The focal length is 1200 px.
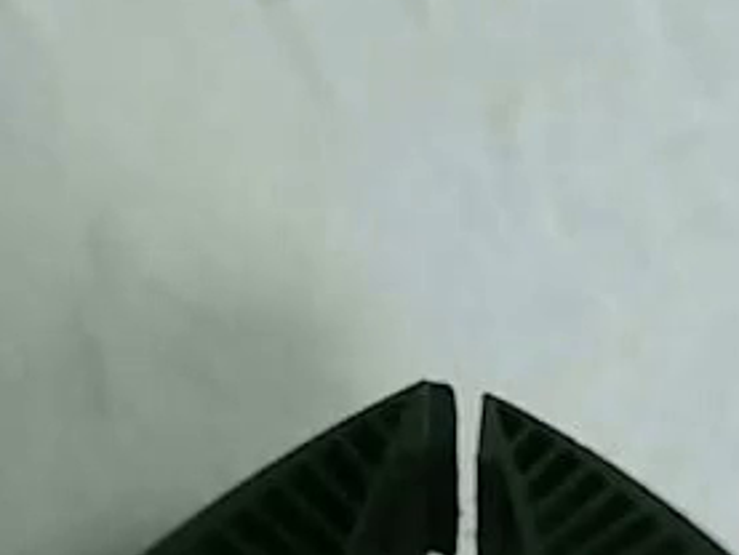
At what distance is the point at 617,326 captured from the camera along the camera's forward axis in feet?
0.524

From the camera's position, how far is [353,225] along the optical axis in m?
0.159

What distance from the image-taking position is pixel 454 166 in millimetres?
162

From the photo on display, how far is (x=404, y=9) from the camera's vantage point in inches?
6.58

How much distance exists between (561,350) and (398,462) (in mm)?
44

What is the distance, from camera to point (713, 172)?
0.547 ft

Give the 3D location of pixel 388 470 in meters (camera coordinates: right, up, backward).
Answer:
(0.002, -0.019, -0.119)

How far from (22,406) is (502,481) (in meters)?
0.062

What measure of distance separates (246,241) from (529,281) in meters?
0.037

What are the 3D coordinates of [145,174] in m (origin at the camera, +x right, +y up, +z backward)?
(-0.028, 0.013, -0.157)

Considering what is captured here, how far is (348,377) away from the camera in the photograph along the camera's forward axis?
0.505ft

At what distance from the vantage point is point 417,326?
157 millimetres

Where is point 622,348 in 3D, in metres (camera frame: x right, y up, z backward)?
(0.034, -0.010, -0.159)

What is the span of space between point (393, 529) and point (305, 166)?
0.191ft

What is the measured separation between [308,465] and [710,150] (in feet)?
0.269

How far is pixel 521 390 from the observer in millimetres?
156

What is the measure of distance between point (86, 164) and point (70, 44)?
0.016 m

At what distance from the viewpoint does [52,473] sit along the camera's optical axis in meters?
0.148
